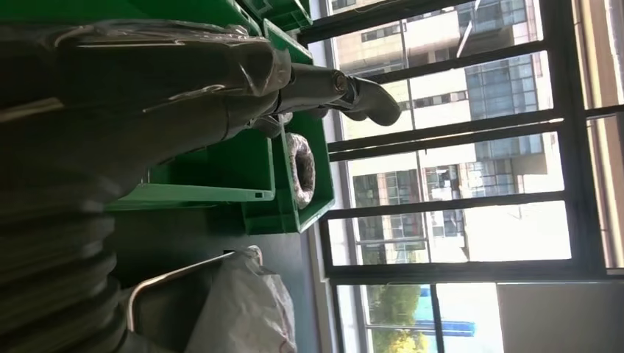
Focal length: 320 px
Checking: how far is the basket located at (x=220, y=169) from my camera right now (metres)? 0.53 meters.
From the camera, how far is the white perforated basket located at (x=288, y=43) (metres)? No white perforated basket in view.
